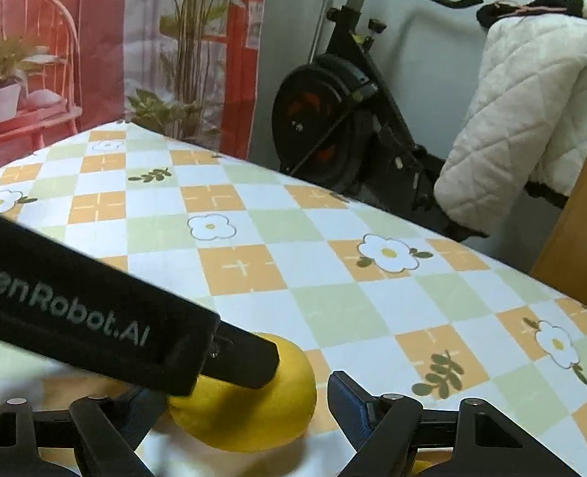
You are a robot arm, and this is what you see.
What's the range from the camera to the surface at (337, 242)? Use a full sentence.
Answer:
Looking through the camera, the surface at (337, 242) is about 32.2 centimetres away.
What's the range from the camera to the exercise bike near (329, 108)? Use a full sentence.
Answer:
Looking through the camera, the exercise bike near (329, 108) is about 112.8 centimetres away.
What's the range from the camera to the surface at (518, 423)? Use a full sentence.
Answer:
Looking through the camera, the surface at (518, 423) is about 18.8 centimetres away.
What's the range from the camera to the surface at (491, 339)? Use a full sentence.
Answer:
Looking through the camera, the surface at (491, 339) is about 25.2 centimetres away.
What's the range from the camera to the surface at (188, 67)? Use a full sentence.
Answer:
Looking through the camera, the surface at (188, 67) is about 87.9 centimetres away.
What's the range from the camera to the surface at (336, 138)? Use a full sentence.
Answer:
Looking through the camera, the surface at (336, 138) is about 116.1 centimetres away.
I need to know: is the surface at (295, 113) over 200 centimetres from the camera? (yes/no)
Answer:
no
What distance separates the surface at (202, 288) from the camera? Use a full sentence.
Answer:
The distance from the camera to the surface at (202, 288) is 24.6 centimetres.
